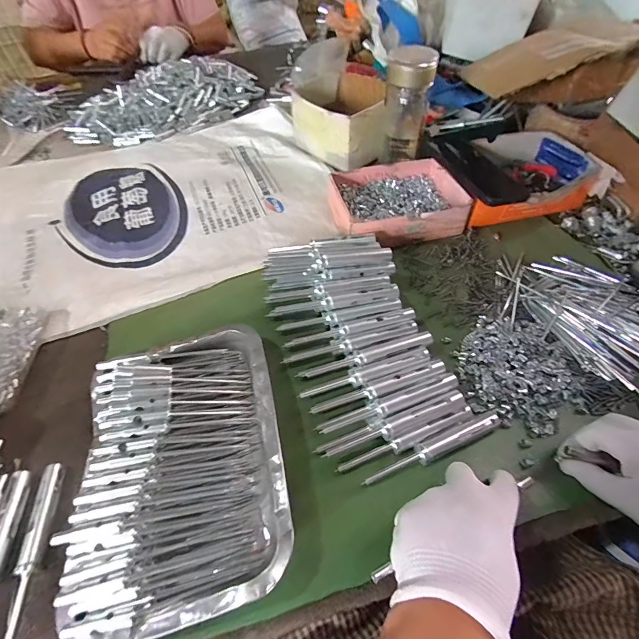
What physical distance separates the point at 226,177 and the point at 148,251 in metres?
0.20

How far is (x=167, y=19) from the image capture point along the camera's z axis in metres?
1.06

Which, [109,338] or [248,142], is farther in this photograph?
[248,142]

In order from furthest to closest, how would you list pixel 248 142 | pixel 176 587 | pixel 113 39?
pixel 113 39 > pixel 248 142 > pixel 176 587

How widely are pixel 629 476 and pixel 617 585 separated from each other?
172 mm

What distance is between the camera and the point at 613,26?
1.778 feet

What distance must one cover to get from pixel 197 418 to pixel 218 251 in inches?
10.73

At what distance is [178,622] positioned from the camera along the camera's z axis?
0.26 meters

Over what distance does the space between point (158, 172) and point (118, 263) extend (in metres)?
0.22

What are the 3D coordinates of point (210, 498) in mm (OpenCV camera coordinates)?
(-95, 157, 314)

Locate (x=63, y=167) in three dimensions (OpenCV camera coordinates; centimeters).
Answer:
(-47.0, -27.9, 65.9)

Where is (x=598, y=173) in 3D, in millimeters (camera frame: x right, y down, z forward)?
(392, -205, 505)

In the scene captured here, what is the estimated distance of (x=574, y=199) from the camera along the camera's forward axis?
21.67 inches

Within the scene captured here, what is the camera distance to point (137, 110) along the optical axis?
75.6cm

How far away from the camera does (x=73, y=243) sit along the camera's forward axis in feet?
1.77

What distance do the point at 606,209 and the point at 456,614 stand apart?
574 millimetres

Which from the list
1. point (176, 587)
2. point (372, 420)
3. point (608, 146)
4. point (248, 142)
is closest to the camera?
point (176, 587)

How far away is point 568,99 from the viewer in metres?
0.55

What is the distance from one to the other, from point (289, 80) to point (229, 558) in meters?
0.88

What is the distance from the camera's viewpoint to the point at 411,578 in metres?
0.23

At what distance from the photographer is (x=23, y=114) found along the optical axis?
2.499 feet

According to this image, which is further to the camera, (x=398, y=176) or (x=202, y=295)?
(x=398, y=176)

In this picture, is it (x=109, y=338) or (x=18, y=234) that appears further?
(x=18, y=234)
